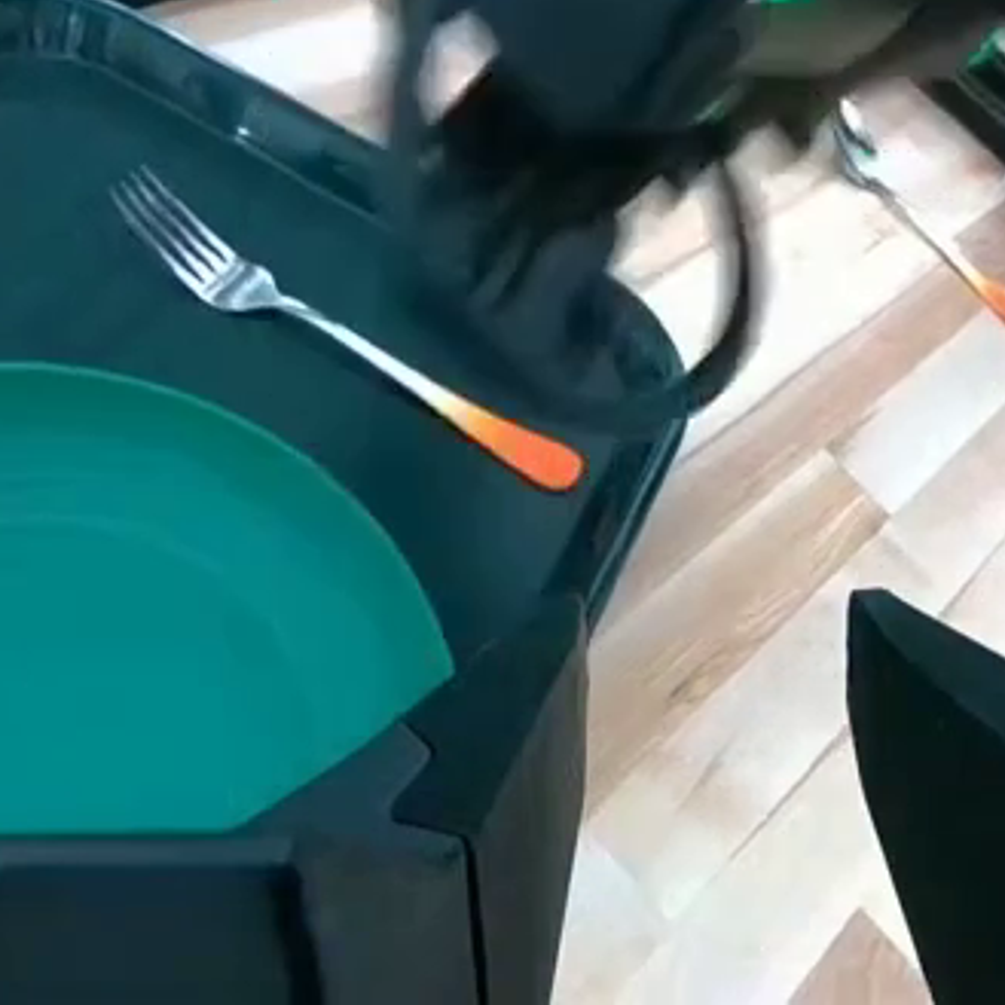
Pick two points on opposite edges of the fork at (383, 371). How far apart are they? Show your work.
True size ≈ 21.7 cm
Opposite edges: (111, 192), (562, 490)
Apparent size = √((562 - 111)² + (490 - 192)²) = 541 px
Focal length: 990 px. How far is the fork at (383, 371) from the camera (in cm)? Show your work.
Depth = focal length × true size / apparent size = 990 × 21.7 / 541 = 39.7 cm
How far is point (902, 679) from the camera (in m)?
0.088
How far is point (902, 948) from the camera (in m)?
0.344
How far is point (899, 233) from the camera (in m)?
0.562
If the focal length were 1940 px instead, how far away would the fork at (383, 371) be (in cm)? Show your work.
Depth = focal length × true size / apparent size = 1940 × 21.7 / 541 = 77.8 cm
